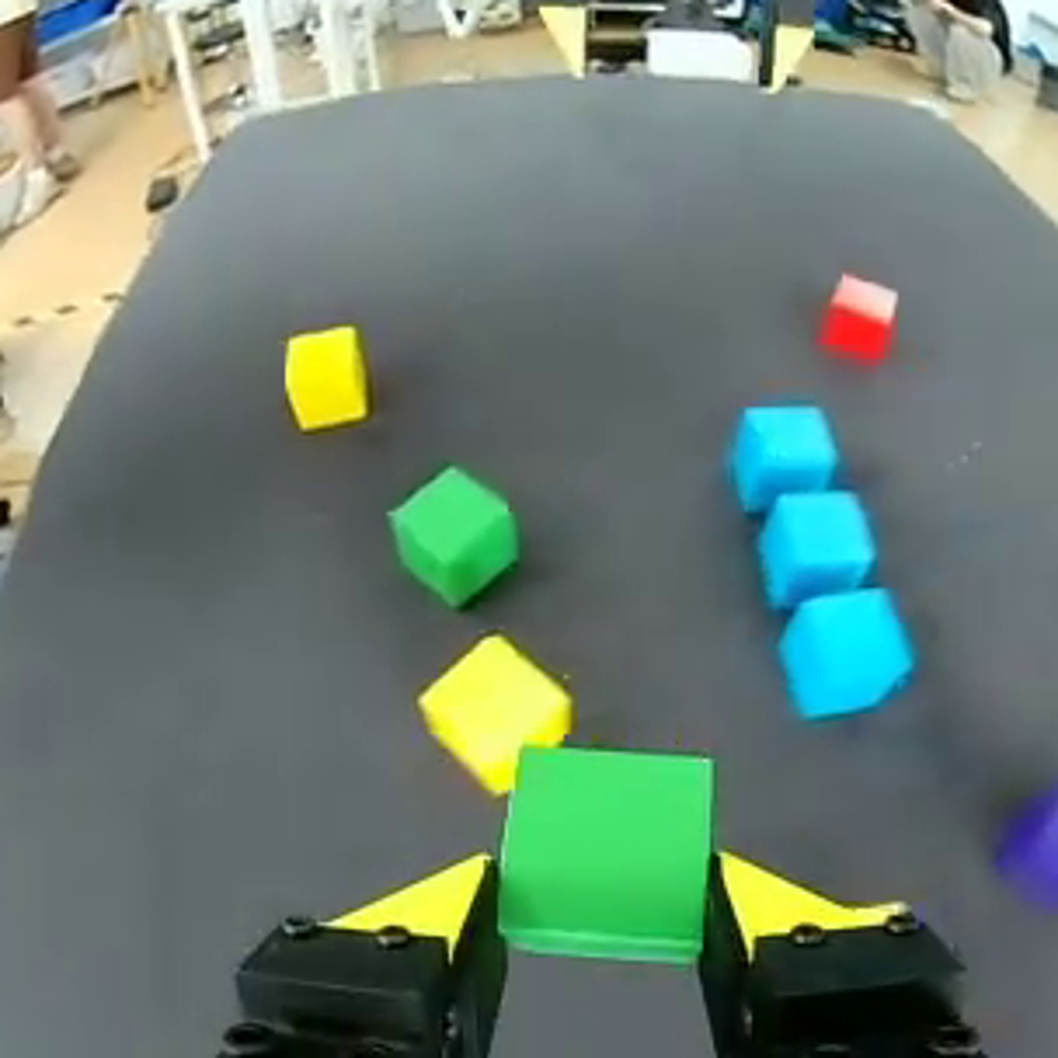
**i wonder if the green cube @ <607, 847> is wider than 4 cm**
no

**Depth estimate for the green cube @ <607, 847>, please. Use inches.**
4.0

